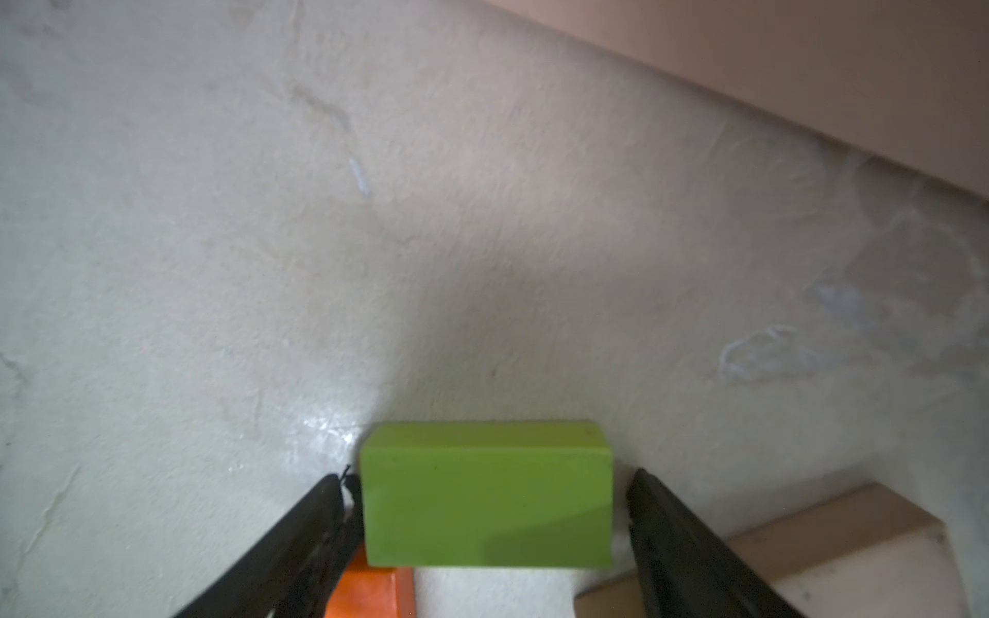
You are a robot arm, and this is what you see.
how big is the green block near (479,494) lengthwise
A rough figure will do.
About 6 cm, I think.
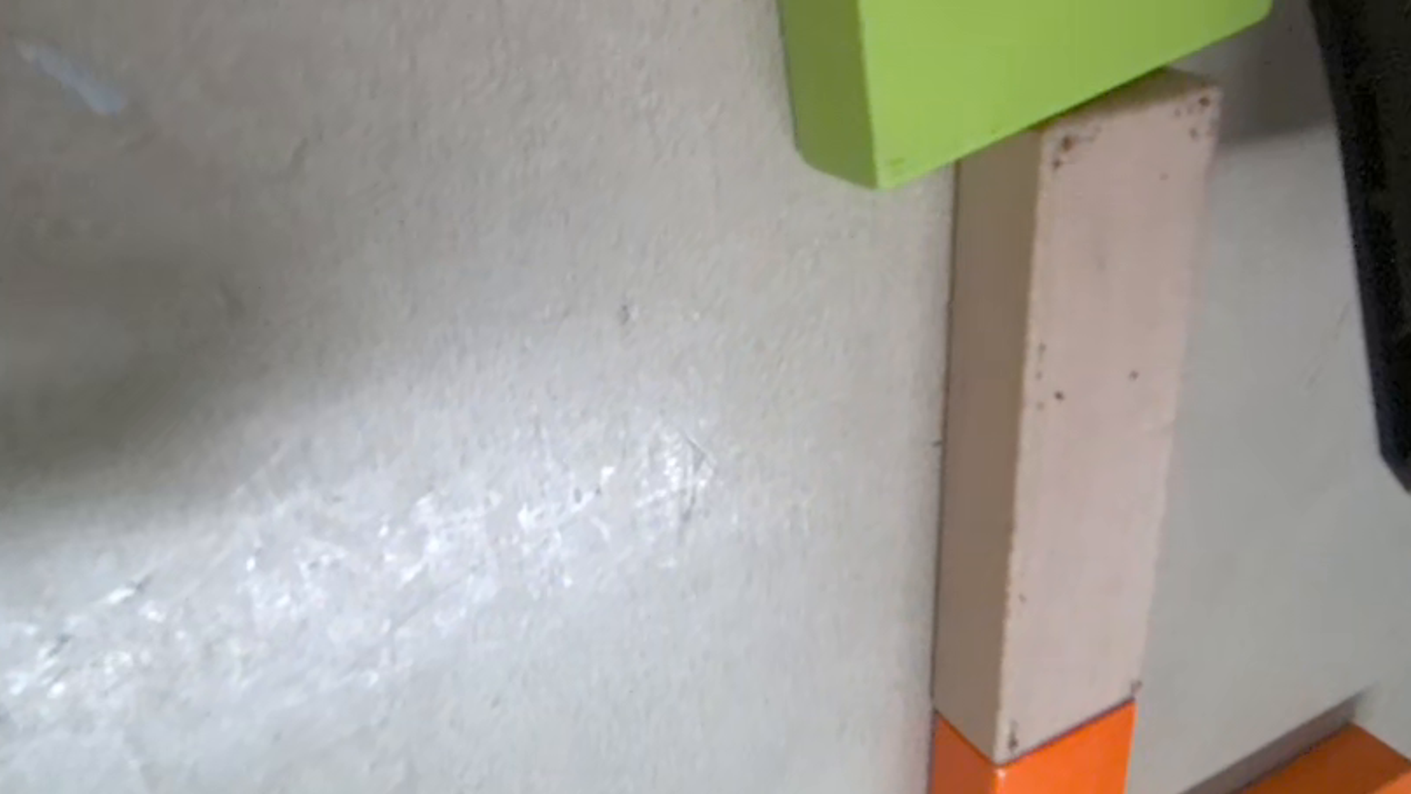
how big is the tan wooden block near (1086,196) lengthwise
A rough figure will do.
About 9 cm, I think.
